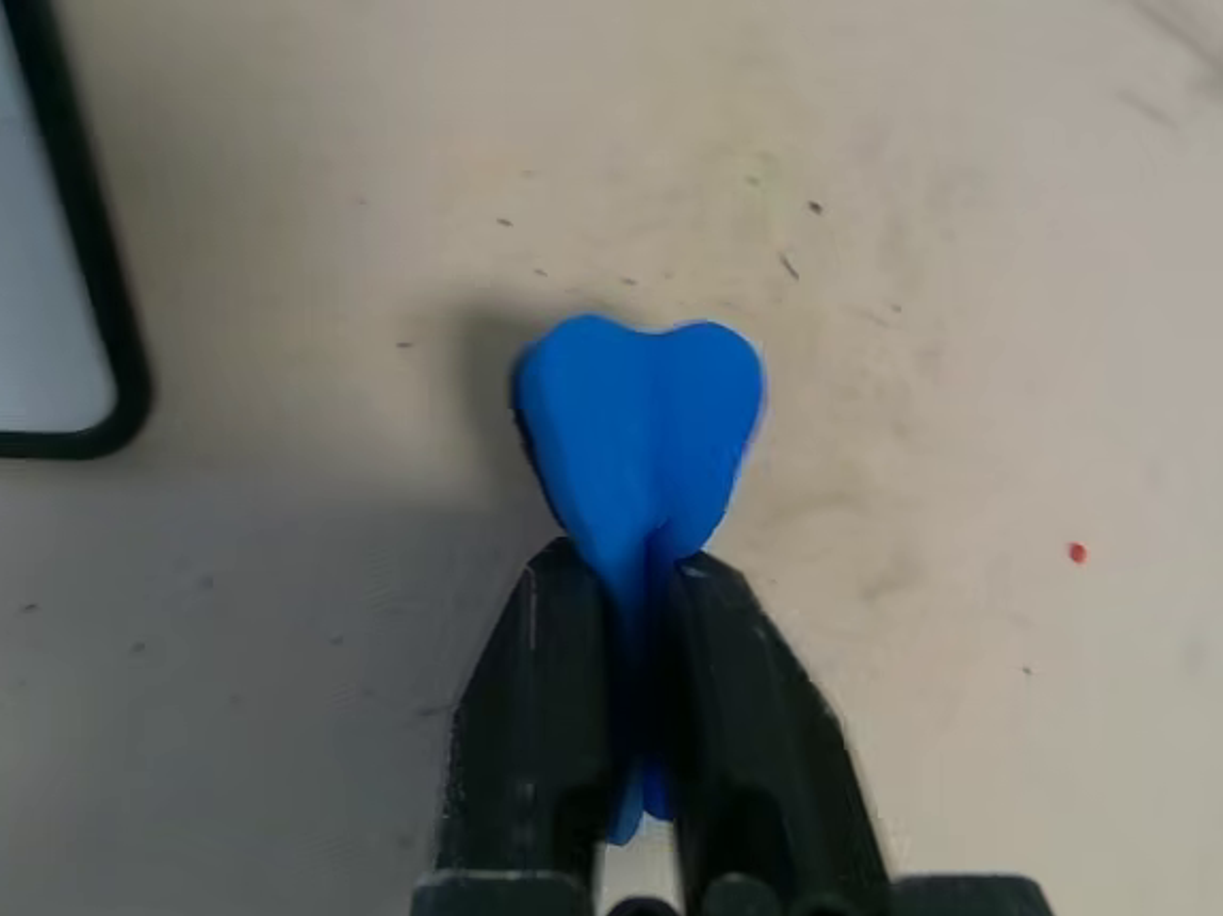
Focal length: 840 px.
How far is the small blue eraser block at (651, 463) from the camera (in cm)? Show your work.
Real size: about 3.3 cm
Edge pixels: (555, 513), (762, 406)
Size in pixels = sqrt((762 - 555)^2 + (513 - 406)^2) = 233 px
Depth = focal length * real size / size in pixels = 840 * 3.3 / 233 = 11.9 cm
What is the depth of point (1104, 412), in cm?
13.3
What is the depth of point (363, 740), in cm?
11.1
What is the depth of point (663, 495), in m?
0.111
